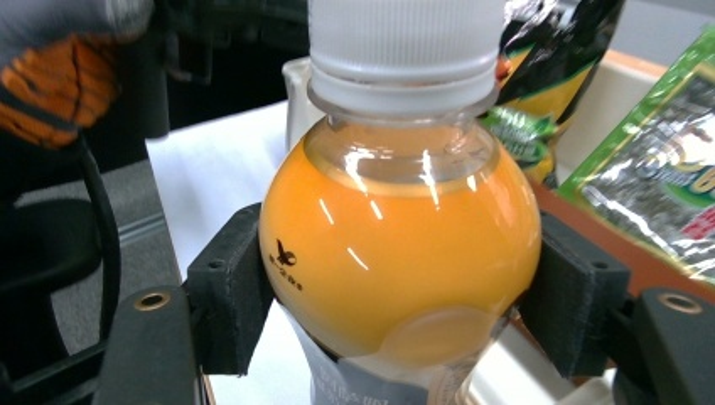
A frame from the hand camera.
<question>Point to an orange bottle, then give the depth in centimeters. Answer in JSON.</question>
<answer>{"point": [397, 253], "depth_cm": 6.1}</answer>
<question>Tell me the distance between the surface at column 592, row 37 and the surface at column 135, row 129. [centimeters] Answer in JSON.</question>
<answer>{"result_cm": 28.7}</answer>
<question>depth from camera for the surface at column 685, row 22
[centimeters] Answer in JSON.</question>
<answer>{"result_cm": 112.5}</answer>
